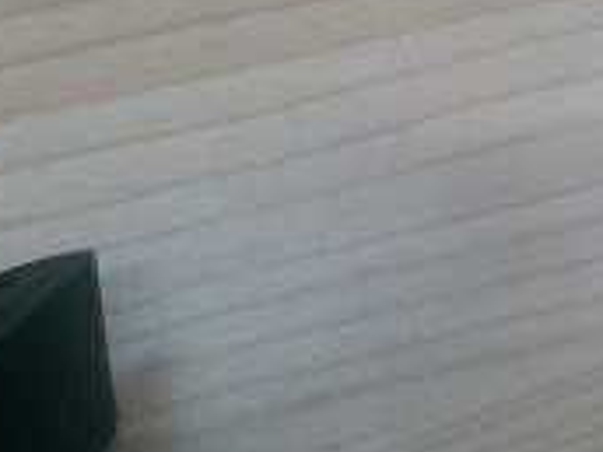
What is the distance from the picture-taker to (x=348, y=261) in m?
0.109

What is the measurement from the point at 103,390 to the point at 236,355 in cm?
2.1

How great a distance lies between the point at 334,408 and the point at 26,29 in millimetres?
82

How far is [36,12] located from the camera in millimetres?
136

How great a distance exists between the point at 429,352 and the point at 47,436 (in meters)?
0.049

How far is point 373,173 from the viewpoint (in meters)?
0.114

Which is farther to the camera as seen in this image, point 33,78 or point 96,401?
point 33,78

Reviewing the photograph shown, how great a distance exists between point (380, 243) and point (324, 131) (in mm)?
21

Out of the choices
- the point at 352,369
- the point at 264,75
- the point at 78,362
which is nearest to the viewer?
the point at 78,362

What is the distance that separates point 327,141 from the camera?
11.8cm

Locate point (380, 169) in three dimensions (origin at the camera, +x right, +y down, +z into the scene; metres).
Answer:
(0.012, -0.008, 0.114)

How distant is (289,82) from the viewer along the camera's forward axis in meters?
0.123

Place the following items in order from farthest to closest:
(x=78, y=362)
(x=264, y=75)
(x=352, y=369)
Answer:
(x=264, y=75) → (x=352, y=369) → (x=78, y=362)

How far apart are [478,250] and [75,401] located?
0.057 m

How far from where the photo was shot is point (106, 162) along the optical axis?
0.397 ft

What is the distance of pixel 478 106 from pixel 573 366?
4.3 cm

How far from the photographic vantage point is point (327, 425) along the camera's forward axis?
10.0 cm

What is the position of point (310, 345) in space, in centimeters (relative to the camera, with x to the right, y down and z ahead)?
(0.2, 1.6, 10.5)

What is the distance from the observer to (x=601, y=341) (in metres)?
0.100

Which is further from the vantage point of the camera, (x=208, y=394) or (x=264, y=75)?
(x=264, y=75)

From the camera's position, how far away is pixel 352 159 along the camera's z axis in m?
0.116

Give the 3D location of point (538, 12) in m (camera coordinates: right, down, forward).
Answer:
(0.040, -0.036, 0.124)

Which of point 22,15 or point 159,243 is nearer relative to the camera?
point 159,243
